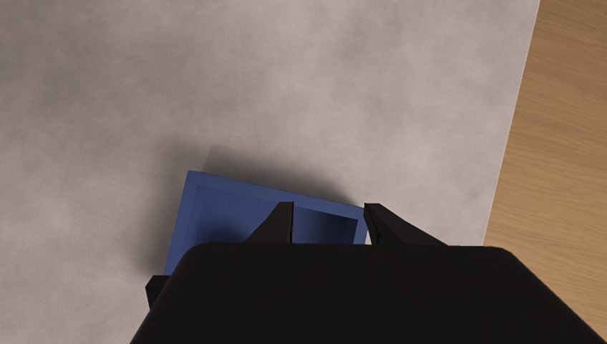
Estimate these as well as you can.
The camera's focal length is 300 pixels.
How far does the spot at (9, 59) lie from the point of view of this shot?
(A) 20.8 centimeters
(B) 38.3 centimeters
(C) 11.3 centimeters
A
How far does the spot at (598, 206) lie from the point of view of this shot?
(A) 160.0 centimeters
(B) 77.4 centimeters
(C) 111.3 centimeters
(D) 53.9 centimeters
C
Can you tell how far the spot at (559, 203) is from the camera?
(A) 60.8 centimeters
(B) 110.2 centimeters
B
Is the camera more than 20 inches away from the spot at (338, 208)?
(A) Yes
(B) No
B
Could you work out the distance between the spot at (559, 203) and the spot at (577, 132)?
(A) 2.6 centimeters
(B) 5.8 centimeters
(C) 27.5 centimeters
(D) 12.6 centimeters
C
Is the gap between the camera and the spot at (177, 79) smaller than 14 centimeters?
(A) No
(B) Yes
A
